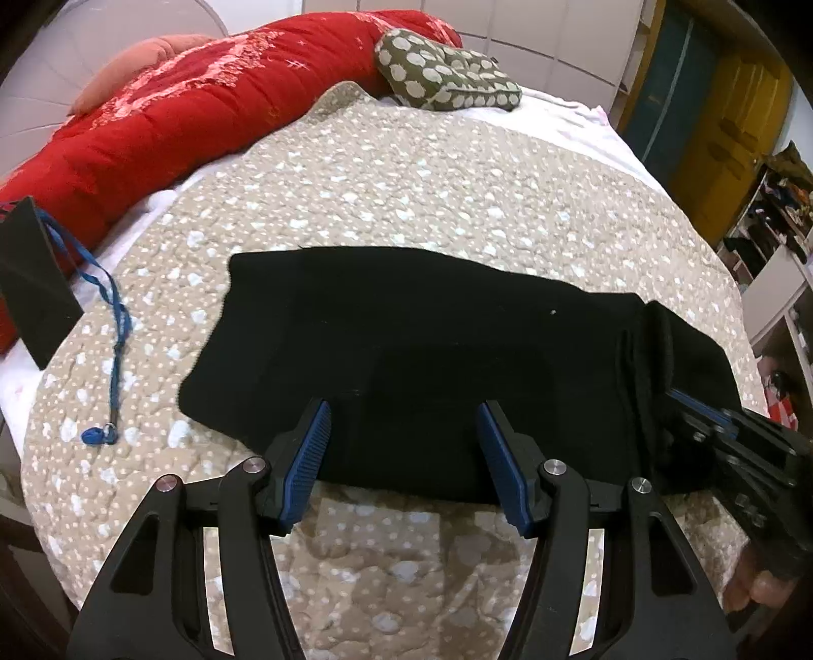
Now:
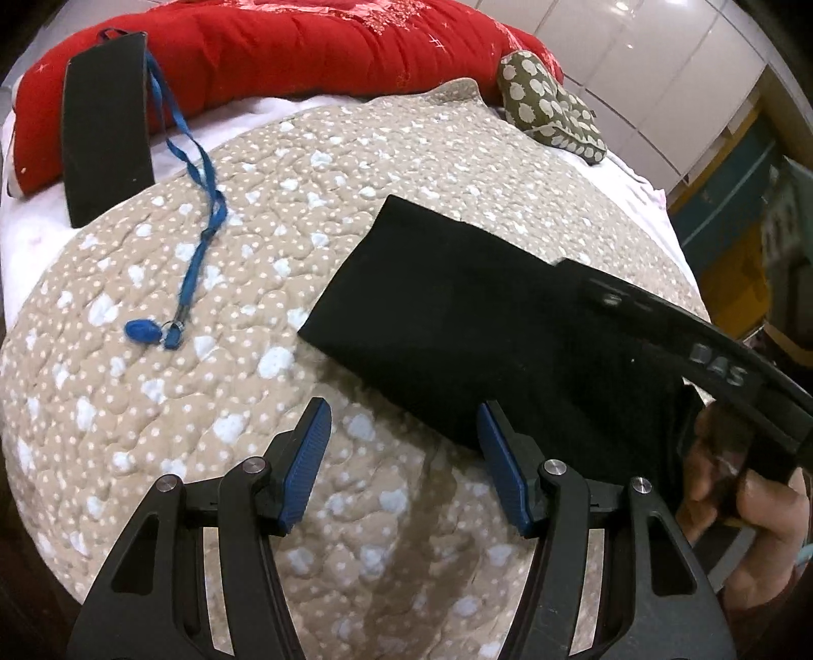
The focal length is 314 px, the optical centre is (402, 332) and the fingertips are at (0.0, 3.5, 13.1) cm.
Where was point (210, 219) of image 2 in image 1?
[118, 333]
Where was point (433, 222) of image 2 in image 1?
[269, 262]
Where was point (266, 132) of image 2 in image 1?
[152, 231]
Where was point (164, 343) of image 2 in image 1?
[106, 441]
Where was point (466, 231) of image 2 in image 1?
[299, 255]
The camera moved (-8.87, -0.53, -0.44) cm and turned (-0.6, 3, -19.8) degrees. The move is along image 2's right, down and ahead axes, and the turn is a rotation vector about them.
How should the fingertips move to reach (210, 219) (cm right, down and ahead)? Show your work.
Same point in image 1: (118, 333)
Lens distortion: too large to triangulate
Estimated depth ≈ 15.1 cm
Right of the camera ≈ -11.3 cm
Down from the camera ≈ -6.7 cm
Offset = (right, down, depth) - fingertips = (-11.3, -6.7, 15.1) - (0.0, 3.5, 13.1) = (-11.3, -10.2, 2.0) cm
Is that point where the fingertips would close? no
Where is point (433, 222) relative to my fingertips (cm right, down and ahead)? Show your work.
Same point in image 1: (269, 262)
Lens distortion: small
Without the rotation = (269, 262) rotated by (0.6, -3, 19.8) degrees = (282, 212)
Disparity in x = 282 - 433 = -151 px
Pixels from centre = 282 - 402 = -120 px
Depth = (focal length * move right - pixels from centre * move ahead) / disparity = (314 * (-8.87) - (-120) * (-0.44)) / (-151) = (-2785.18 - 52.8) / (-151) = -2837.98 / (-151) = 18.8 cm
Right of the camera ≈ 2.0 cm
Down from the camera ≈ -6.9 cm
Offset = (right, down, depth) - fingertips = (2.0, -6.9, 18.8) - (0.0, 3.5, 13.1) = (2.0, -10.4, 5.7) cm
Is that point where the fingertips would close? no
